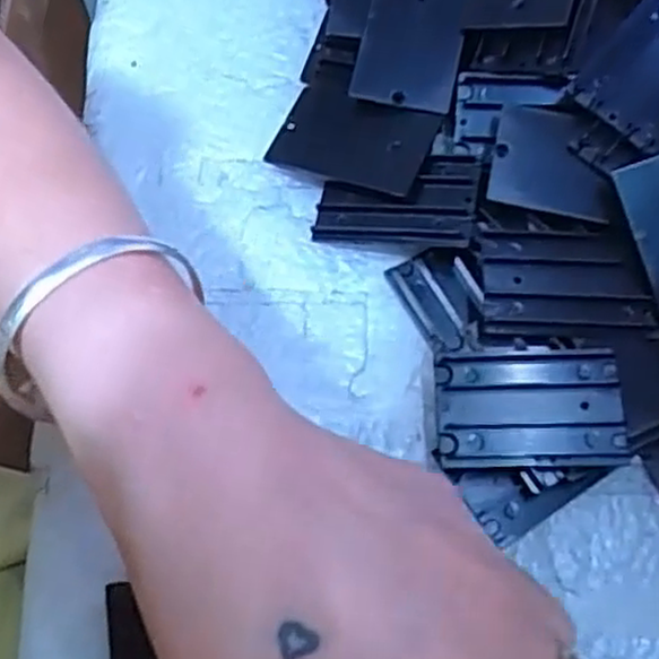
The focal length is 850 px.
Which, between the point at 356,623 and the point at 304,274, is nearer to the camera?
the point at 356,623

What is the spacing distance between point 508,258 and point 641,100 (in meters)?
0.069

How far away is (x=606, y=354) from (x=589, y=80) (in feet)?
0.297

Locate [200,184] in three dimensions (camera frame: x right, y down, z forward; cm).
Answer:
(-4.6, -5.2, 30.2)

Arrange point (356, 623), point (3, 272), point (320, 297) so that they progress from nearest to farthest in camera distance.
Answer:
point (356, 623) < point (3, 272) < point (320, 297)

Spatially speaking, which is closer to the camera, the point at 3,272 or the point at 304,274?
the point at 3,272

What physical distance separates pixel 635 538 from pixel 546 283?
0.271 feet

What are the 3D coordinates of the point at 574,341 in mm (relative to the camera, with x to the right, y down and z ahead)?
(76, 4, 268)

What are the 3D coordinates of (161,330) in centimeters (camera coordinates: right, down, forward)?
(-3.8, 0.0, 19.0)

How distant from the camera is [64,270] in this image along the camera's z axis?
7.70 inches

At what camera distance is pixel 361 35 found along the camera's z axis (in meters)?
0.308

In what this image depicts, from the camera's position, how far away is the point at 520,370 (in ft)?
0.872

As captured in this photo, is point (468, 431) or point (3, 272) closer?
point (3, 272)

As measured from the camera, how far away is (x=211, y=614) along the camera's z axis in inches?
6.78

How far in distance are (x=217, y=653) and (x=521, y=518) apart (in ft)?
0.403

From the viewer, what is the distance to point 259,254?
29.4cm

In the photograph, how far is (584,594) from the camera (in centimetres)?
26.1

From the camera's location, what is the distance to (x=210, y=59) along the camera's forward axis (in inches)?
12.66

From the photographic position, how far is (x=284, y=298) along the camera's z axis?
289 mm

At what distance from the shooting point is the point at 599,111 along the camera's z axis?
0.279 meters

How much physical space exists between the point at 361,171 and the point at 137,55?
0.335 feet

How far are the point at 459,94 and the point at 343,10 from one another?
55mm

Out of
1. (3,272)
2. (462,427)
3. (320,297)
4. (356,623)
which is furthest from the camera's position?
(320,297)
